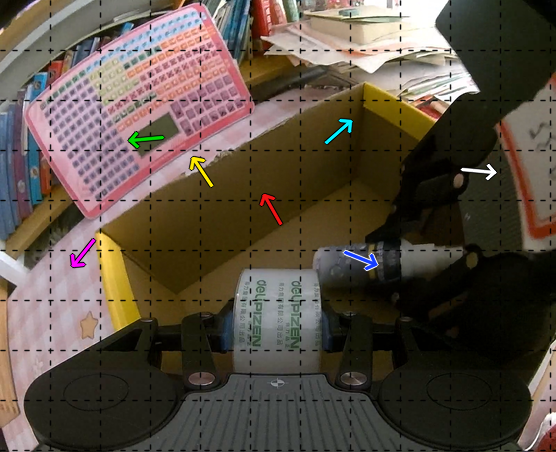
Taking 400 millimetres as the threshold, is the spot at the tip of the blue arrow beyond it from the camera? No.
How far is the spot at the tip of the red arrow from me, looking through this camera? Along the camera's viewing axis, the spot at the tip of the red arrow is 212 millimetres out.
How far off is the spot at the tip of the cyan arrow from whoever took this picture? The spot at the tip of the cyan arrow lies at roughly 199 millimetres from the camera.
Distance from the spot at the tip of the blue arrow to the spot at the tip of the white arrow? The actual distance between the spot at the tip of the white arrow and the spot at the tip of the blue arrow is close to 104 millimetres.
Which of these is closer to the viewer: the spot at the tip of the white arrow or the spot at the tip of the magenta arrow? From the camera's viewpoint, the closer of the spot at the tip of the white arrow and the spot at the tip of the magenta arrow is the spot at the tip of the white arrow.
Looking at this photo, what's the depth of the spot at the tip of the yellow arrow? The scene depth at the spot at the tip of the yellow arrow is 347 millimetres.
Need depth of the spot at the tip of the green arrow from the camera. Relative to the camera, the spot at the tip of the green arrow sits at a depth of 309 millimetres.
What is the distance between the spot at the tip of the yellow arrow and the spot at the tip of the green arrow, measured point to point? distance from the spot at the tip of the yellow arrow to the spot at the tip of the green arrow is roughly 102 millimetres
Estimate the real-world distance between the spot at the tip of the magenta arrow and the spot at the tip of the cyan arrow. Taking depth into account, the spot at the tip of the magenta arrow and the spot at the tip of the cyan arrow are 394 millimetres apart.
